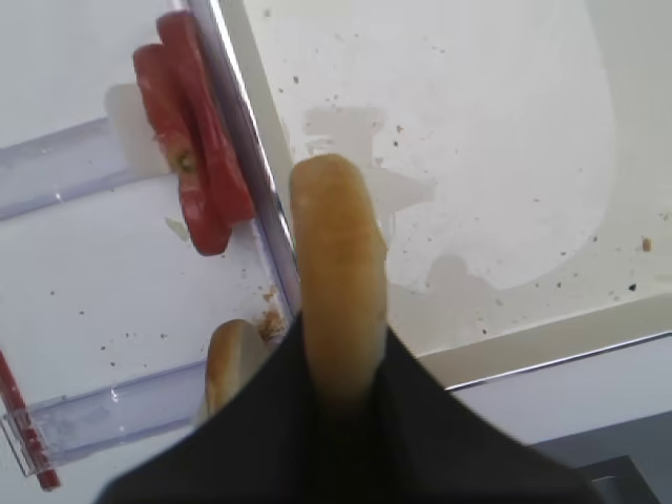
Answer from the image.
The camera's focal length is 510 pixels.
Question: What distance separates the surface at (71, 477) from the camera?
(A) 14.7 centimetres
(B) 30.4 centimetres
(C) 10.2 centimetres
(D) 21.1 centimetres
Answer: B

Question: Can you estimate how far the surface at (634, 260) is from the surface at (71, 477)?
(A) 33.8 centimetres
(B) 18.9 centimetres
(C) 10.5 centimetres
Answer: A

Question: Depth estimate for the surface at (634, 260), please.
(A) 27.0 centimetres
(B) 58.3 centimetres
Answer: A

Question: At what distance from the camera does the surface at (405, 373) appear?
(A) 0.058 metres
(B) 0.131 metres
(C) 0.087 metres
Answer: C

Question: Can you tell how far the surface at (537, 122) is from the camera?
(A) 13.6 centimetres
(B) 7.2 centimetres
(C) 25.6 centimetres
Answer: C

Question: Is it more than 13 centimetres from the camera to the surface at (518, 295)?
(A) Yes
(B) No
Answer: A

